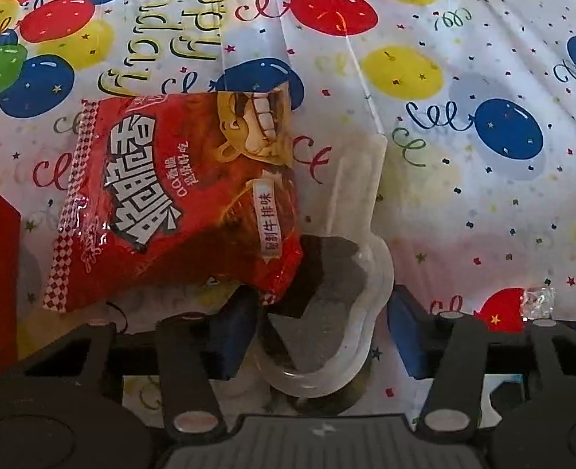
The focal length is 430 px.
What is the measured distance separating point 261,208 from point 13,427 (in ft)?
0.351

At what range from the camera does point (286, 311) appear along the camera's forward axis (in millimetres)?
156

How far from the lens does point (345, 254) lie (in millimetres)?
164

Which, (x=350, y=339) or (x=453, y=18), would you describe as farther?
(x=453, y=18)

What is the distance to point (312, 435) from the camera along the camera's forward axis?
0.195ft

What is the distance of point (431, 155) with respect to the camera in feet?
0.660

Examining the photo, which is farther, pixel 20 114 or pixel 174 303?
pixel 20 114

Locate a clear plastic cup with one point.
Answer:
(326, 320)

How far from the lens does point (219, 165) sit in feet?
0.506

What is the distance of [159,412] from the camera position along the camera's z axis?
6.08 inches

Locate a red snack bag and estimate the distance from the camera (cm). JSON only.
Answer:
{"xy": [177, 201], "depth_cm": 15.1}

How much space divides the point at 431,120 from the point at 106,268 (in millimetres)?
169

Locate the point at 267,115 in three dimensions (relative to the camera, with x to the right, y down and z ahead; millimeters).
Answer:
(-8, -45, 160)

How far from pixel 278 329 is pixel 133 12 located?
0.198 meters

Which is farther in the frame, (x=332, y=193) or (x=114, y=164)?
(x=332, y=193)

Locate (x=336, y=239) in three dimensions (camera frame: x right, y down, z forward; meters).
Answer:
(0.019, 0.002, 0.169)

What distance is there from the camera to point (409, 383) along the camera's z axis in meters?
0.166

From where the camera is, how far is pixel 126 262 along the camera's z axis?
0.149 meters

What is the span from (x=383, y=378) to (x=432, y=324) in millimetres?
72
